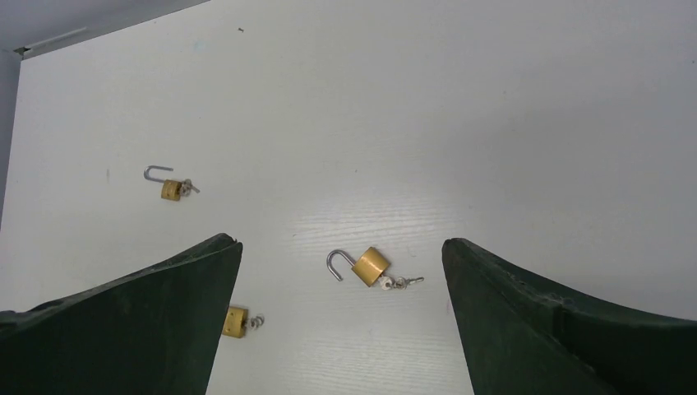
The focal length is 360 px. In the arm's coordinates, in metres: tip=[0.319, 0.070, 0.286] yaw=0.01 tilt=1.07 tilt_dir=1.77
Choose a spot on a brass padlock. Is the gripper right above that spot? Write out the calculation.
Brass padlock: at (371, 265)
Going straight down, the gripper lands at: (423, 249)
Error right in the picture ≈ -0.059 m
Error up in the picture ≈ -0.018 m
Picture right, in the arm's axes = (cos(yaw), sin(yaw)) = (cos(0.01), sin(0.01)) = (1.000, 0.010)
Picture up, in the arm's axes = (-sin(yaw), cos(yaw)) = (-0.010, 1.000)
Move = error right · picture right + error up · picture up = -0.059 · (1.000, 0.010) + (-0.018) · (-0.010, 1.000) = (-0.059, -0.019) m
New position = tip + move = (0.319, 0.070) + (-0.059, -0.019) = (0.260, 0.051) m
Length of the move = √((-0.059)² + (-0.019)²) = 0.062 m
Lined up (within 0.02 m)? 0.062 ≥ 0.02, so no
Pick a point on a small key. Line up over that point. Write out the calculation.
Small key: at (403, 281)
Going straight down, the gripper lands at: (423, 249)
Error right in the picture ≈ -0.023 m
Error up in the picture ≈ -0.038 m
Picture right, in the arm's axes = (cos(yaw), sin(yaw)) = (cos(0.01), sin(0.01)) = (1.000, 0.010)
Picture up, in the arm's axes = (-sin(yaw), cos(yaw)) = (-0.010, 1.000)
Move = error right · picture right + error up · picture up = -0.023 · (1.000, 0.010) + (-0.038) · (-0.010, 1.000) = (-0.023, -0.038) m
New position = tip + move = (0.319, 0.070) + (-0.023, -0.038) = (0.296, 0.032) m
Length of the move = √((-0.023)² + (-0.038)²) = 0.044 m
Lined up before moving (within 0.02 m)? 0.044 ≥ 0.02, so no
